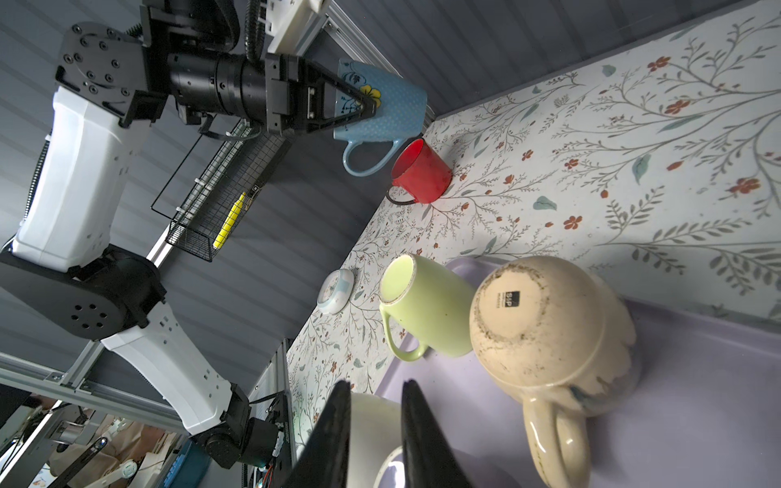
My fingers need to get to the blue mug at (397, 114). Left or right, up or down, forward or back, by how much each (cm)? -> right 2.8cm, up 6.5cm, forward 27.9cm
Would the gripper still be short of the red mug at (422, 177) after advancing 75cm in the direction it points? (Y/N) -> N
Is the red mug at (422, 177) leftward or rightward of the gripper? -> right
